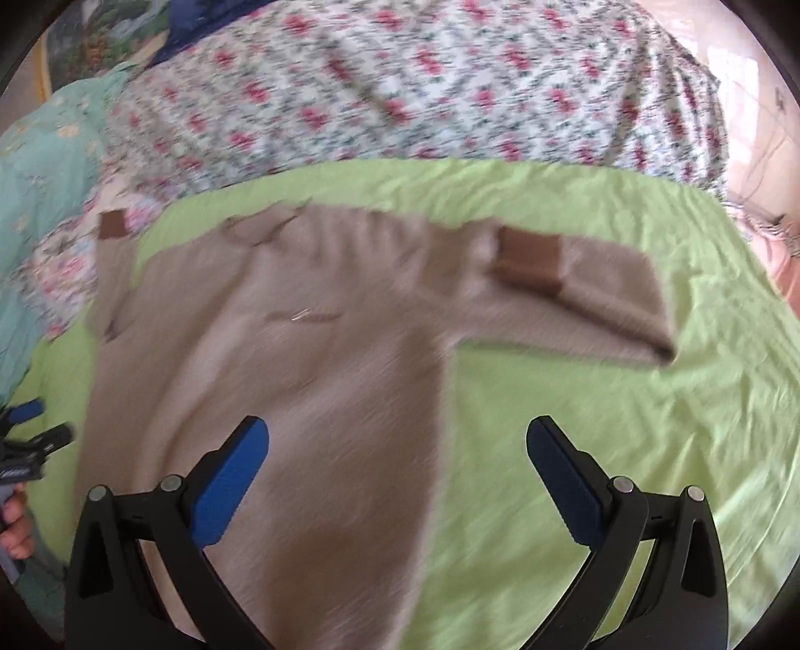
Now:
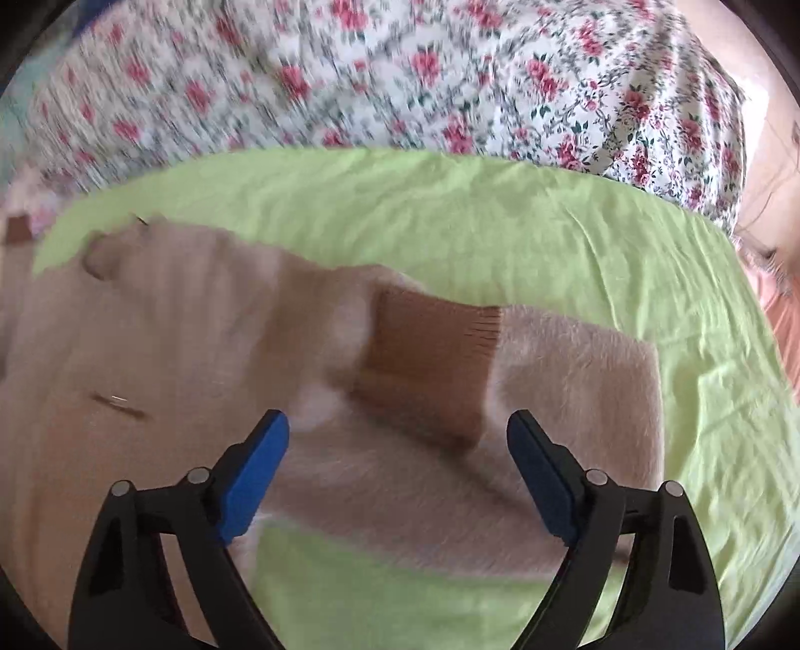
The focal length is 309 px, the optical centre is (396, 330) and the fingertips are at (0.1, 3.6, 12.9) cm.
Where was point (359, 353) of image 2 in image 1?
[493, 260]
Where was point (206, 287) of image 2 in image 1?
[371, 239]
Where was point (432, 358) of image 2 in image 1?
[533, 256]
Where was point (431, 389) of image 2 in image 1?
[535, 272]
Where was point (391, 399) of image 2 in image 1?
[516, 278]
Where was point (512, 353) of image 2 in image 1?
[572, 255]
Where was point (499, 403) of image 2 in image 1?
[570, 276]
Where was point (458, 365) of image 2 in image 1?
[546, 261]
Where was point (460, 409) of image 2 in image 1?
[552, 277]
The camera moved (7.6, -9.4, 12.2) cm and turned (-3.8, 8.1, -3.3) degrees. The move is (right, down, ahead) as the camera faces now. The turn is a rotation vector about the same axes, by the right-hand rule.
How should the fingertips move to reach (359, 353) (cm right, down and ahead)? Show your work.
Same point in image 1: (493, 260)
Lens distortion: small
Corrected for the turn = (493, 260) rotated by (3.8, -8.1, 3.3) degrees = (452, 245)
Disparity in y = 245 − 353 = -108 px
Pixels from centre = 245 − 330 = -85 px
Depth = (focal length × move down − pixels from centre × move ahead) / disparity = (309 × (-9.4) − (-85) × 12.2) / (-108) = (-2904.6 − (-1037)) / (-108) = -1867.6 / (-108) = 17.3 cm
Right of the camera = (x − centre x) × depth / focal length = (359 − 396) × 17.3 / 309 = -2.1 cm
Down from the camera = (y − centre y) × depth / focal length = (353 − 330) × 17.3 / 309 = 1.3 cm
From the fingertips = (right, down, depth) − fingertips = (-2.1, 1.3, 17.3) − (0.1, 3.6, 12.9) = (-2.2, -2.3, 4.4) cm
Between the fingers? no
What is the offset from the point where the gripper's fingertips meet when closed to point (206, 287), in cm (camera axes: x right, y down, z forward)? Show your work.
Same point in image 1: (371, 239)
Lens distortion: too large to triangulate
Depth ≈ 19.6 cm
Right of the camera ≈ -14.1 cm
Down from the camera ≈ -3.2 cm
From the fingertips = (right, down, depth) − fingertips = (-14.1, -3.2, 19.6) − (0.1, 3.6, 12.9) = (-14.2, -6.8, 6.7) cm
Between the fingers? no
